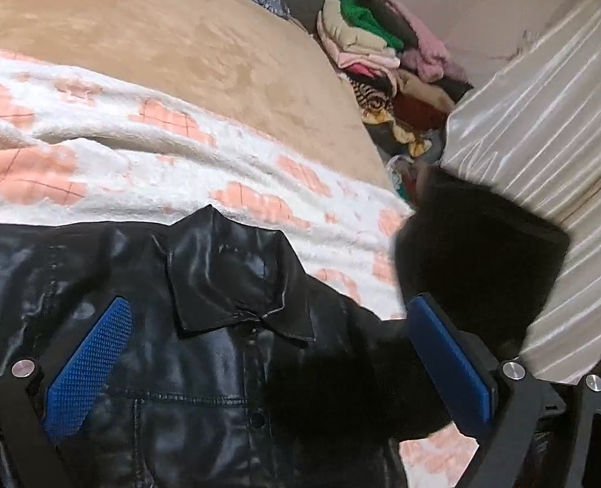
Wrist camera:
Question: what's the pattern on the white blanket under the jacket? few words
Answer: peach/orange cloud-like patches

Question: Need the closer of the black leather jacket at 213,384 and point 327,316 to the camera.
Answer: the black leather jacket at 213,384

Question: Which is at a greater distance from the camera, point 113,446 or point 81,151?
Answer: point 81,151

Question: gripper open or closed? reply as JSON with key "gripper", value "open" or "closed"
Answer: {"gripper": "open"}

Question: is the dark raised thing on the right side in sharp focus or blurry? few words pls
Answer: blurry

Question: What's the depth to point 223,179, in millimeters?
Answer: 476mm

